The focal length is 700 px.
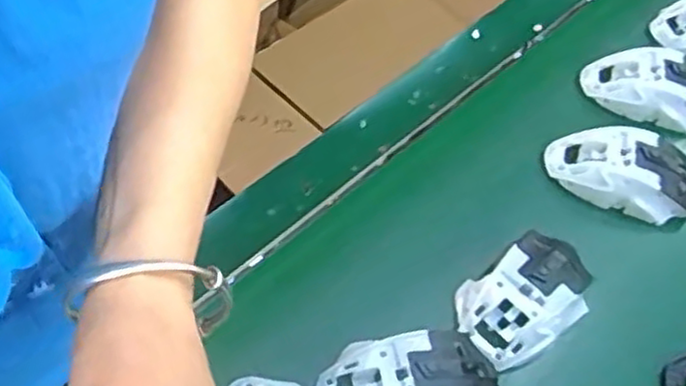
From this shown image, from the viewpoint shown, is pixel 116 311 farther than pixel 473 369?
No

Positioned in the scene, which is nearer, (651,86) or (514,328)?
(514,328)

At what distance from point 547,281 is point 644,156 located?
0.151 meters

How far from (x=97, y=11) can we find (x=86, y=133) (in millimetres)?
51

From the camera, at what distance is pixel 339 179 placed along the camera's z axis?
0.571m

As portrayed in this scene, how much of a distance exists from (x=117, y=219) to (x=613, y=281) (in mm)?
415

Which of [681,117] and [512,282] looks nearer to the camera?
[512,282]

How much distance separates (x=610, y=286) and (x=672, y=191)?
0.321 feet

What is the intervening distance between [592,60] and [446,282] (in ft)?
0.887

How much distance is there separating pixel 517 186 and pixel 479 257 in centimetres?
6.9

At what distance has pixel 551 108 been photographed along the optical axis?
66.1cm

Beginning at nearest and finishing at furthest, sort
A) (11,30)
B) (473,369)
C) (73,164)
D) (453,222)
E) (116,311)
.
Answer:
(11,30) < (116,311) < (73,164) < (473,369) < (453,222)

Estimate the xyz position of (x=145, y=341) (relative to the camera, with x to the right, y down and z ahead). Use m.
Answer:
(-0.061, 0.045, 0.211)

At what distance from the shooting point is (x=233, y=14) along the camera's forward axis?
12.42 inches

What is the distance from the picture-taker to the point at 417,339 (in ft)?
1.582

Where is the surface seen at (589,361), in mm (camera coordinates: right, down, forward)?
(163, 113, 529)

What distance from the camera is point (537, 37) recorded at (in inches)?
27.58

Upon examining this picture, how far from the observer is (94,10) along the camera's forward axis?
0.638 feet

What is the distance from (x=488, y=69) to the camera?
0.670 m

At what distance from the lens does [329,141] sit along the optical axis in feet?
1.982

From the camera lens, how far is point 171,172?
0.265 metres

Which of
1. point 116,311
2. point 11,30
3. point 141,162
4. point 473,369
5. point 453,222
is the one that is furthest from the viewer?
point 453,222

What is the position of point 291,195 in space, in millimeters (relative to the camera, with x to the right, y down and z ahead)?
(-44, 2, 568)
